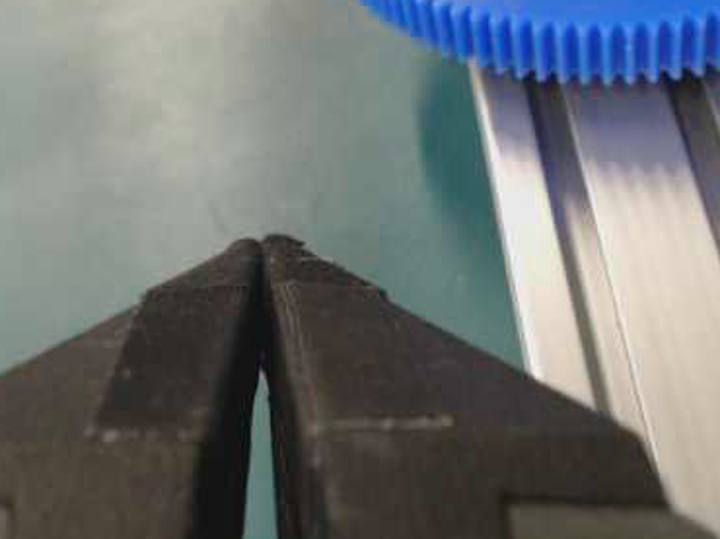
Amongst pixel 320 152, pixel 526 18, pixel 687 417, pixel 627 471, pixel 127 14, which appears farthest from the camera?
pixel 127 14

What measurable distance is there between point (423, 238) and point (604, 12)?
0.07 meters

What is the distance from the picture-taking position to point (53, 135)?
0.36m

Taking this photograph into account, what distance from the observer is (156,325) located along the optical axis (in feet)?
0.38

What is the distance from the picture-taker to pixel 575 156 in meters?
0.29

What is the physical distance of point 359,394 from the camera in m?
0.09

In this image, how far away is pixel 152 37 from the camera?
14.75 inches

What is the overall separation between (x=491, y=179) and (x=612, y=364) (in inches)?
2.22

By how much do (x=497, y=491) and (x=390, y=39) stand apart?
0.947 ft

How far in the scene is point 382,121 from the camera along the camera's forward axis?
33.7 centimetres

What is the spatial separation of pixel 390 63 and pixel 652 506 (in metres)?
0.28

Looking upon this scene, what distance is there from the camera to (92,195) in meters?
0.34

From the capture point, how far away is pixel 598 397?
0.26m

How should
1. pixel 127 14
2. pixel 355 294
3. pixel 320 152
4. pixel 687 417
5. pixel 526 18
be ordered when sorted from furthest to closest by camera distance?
pixel 127 14, pixel 320 152, pixel 526 18, pixel 687 417, pixel 355 294

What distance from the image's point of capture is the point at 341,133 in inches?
13.25

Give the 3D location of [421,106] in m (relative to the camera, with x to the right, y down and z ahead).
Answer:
(0.016, -0.043, 0.337)

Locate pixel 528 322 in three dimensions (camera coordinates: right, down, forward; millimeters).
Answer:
(34, 11, 263)

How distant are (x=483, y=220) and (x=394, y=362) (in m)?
0.21

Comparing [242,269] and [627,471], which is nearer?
[627,471]

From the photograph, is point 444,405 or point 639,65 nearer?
point 444,405

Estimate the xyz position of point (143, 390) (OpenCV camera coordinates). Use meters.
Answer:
(-0.016, 0.009, 0.093)

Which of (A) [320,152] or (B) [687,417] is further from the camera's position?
(A) [320,152]
